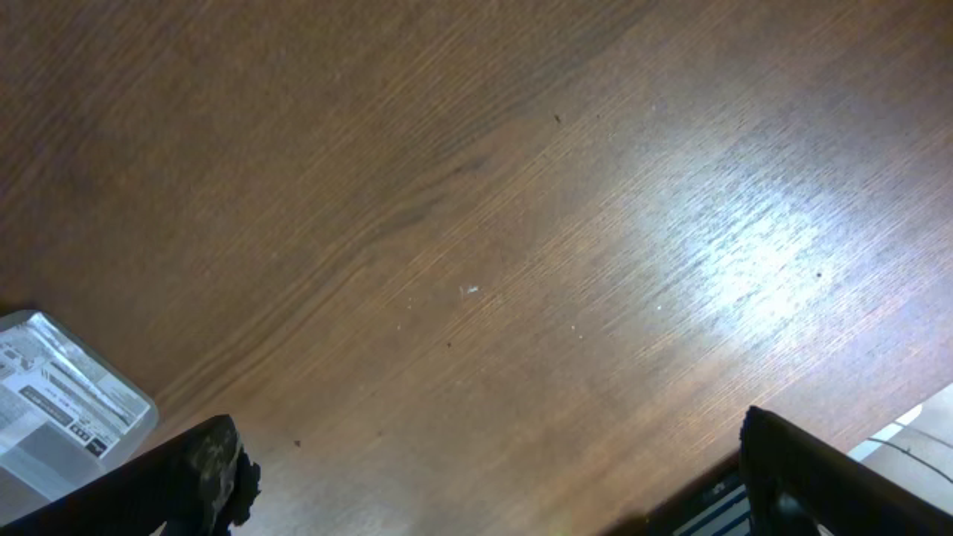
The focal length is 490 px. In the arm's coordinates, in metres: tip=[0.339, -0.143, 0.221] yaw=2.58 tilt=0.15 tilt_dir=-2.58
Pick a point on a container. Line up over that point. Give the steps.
Container: pixel (78, 416)
Where the gripper would land: (451, 219)
Gap right in the image ≈ -0.219 m
Gap up in the image ≈ -0.104 m
Image right, in the arm's axes = (cos(yaw), sin(yaw)) = (cos(2.58), sin(2.58)) = (-0.846, 0.533)
Image up, in the arm's axes = (-sin(yaw), cos(yaw)) = (-0.533, -0.846)
Move = gap right × image right + gap up × image up = -0.219 × (-0.846, 0.533) + (-0.104) × (-0.533, -0.846) = (0.241, -0.029) m
New position = tip + move = (0.339, -0.143) + (0.241, -0.029) = (0.580, -0.172) m
Distance to move = √(0.241² + (-0.029)²) = 0.243 m
Lined up to begin with (within 0.02 m)? 0.243 ≥ 0.02, so no
